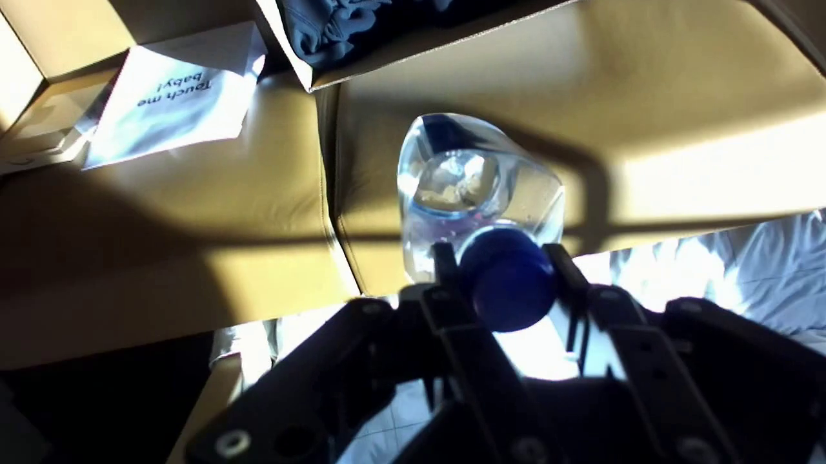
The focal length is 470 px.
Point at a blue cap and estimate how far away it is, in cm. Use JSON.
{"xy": [506, 269], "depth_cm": 14.3}
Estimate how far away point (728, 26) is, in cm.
58.4
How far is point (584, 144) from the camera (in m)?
0.541
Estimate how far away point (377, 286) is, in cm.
62.5
